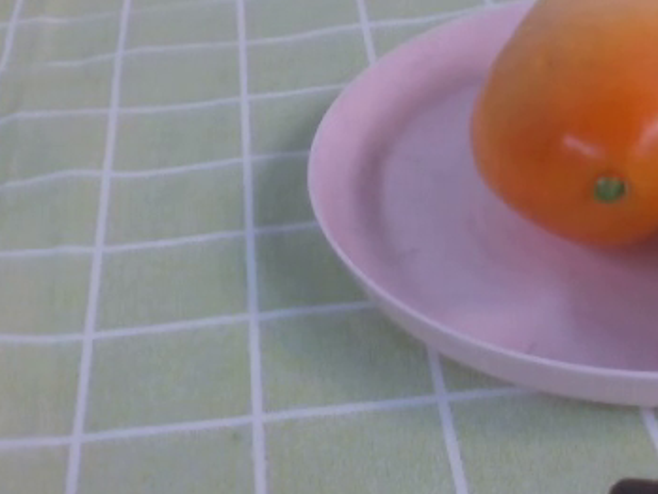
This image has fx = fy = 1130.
Q: Estimate the true distance between the pink plate at 415,214 and point 191,180. In inches, please.
A: 3.1
Q: Estimate the true distance between point 304,349 and point 295,264. In inches, please.
A: 1.5
Q: Estimate the true distance between point 23,172 and point 312,112. In inches, please.
A: 4.1
Q: Estimate the true distance between point 481,131 and point 372,291. In inches, please.
A: 2.1
Q: Tell me the distance from the camera to the pink plate at 415,214. In inches, please.
A: 13.8
Q: Going by depth from the camera, is point 372,291 the nearer one relative to point 191,180?
A: yes
Q: I wonder if point 304,349 is further away from the camera than point 312,112.
A: no
